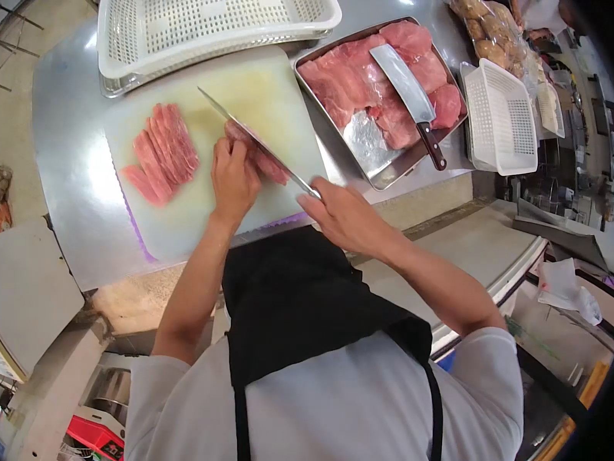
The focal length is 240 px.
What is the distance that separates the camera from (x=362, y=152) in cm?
49.0

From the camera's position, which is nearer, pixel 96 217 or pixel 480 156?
pixel 96 217

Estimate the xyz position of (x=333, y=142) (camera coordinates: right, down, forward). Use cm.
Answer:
(5.9, -18.7, 47.7)

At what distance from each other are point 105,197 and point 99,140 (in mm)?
130

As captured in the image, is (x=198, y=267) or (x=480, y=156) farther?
(x=480, y=156)

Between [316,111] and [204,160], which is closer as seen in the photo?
[204,160]

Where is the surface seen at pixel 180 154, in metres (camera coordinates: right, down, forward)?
(-0.219, -0.133, 0.354)

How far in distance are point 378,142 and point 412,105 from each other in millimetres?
122

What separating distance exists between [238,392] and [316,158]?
398 millimetres

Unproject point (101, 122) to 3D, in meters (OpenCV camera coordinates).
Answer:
(-0.435, -0.236, 0.321)

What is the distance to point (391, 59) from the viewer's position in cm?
39.7

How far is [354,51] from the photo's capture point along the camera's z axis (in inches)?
15.18

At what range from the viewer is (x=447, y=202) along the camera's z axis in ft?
5.64

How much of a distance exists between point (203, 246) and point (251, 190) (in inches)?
4.78

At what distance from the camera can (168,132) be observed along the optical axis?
33.4cm

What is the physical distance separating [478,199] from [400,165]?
189.6 cm

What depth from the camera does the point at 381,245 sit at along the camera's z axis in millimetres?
281

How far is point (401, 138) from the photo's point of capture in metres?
0.47

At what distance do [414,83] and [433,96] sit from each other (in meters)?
0.08

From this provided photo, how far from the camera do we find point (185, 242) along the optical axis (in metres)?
0.42

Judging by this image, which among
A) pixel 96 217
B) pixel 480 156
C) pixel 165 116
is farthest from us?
pixel 480 156

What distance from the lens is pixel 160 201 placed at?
14.52 inches

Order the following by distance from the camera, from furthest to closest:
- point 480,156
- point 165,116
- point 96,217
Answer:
point 480,156
point 96,217
point 165,116
